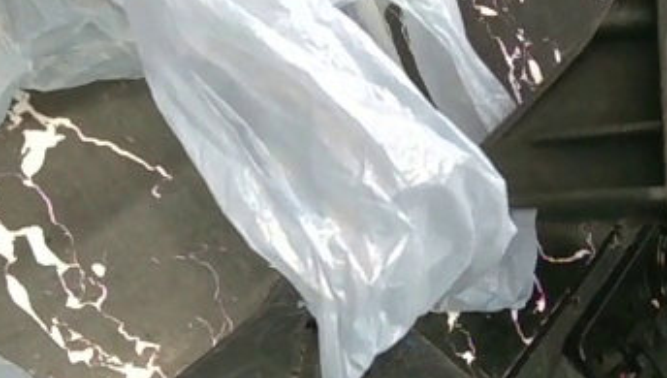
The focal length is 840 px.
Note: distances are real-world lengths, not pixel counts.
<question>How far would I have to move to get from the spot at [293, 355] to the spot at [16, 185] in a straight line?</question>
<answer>201 millimeters</answer>
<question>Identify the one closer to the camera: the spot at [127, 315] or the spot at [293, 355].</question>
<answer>the spot at [293, 355]</answer>
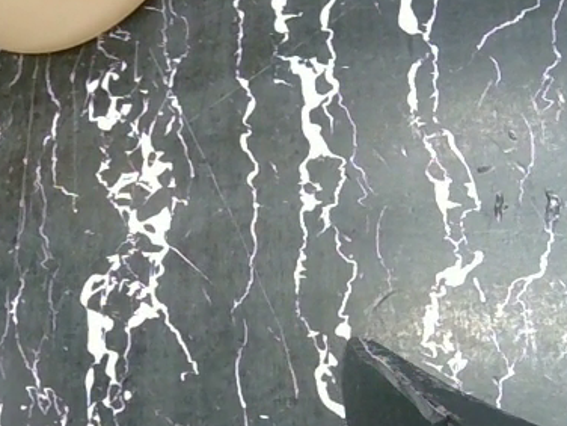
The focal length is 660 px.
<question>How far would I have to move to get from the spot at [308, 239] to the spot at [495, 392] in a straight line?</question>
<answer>112 millimeters</answer>
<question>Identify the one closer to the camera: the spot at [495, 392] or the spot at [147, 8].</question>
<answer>the spot at [495, 392]</answer>
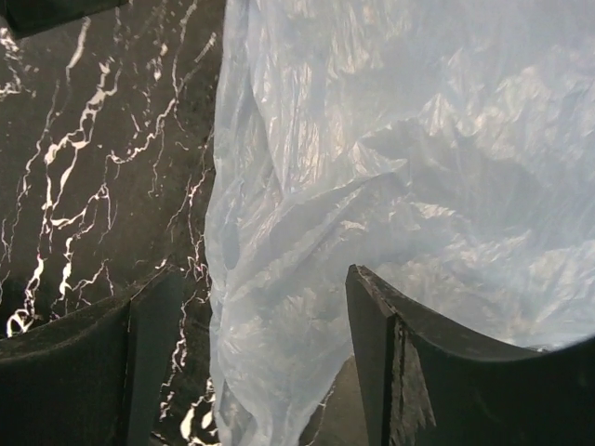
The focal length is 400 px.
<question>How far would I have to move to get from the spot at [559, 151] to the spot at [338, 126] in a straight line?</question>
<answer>107 millimeters</answer>
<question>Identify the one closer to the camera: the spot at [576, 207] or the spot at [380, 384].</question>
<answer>the spot at [380, 384]</answer>
